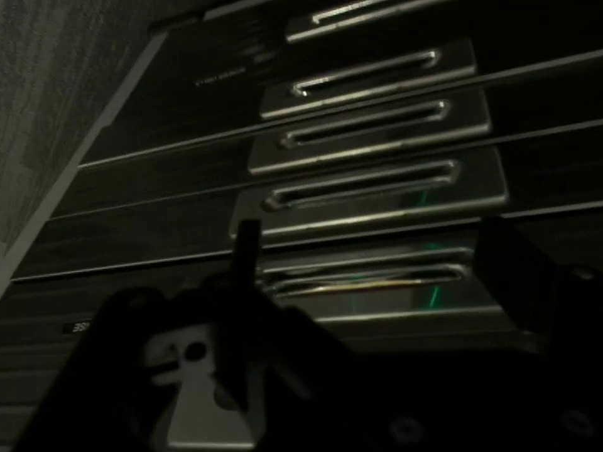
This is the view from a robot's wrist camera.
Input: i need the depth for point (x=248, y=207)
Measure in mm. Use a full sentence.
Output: The depth of point (x=248, y=207) is 426 millimeters.
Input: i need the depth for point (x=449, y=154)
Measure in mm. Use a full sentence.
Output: The depth of point (x=449, y=154) is 378 millimeters.
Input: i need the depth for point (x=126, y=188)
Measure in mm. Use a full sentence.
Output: The depth of point (x=126, y=188) is 541 millimeters.
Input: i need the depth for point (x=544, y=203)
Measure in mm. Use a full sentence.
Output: The depth of point (x=544, y=203) is 314 millimeters.
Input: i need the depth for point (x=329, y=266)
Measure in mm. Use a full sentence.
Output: The depth of point (x=329, y=266) is 351 millimeters.
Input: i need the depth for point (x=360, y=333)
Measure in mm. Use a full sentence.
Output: The depth of point (x=360, y=333) is 302 millimeters.
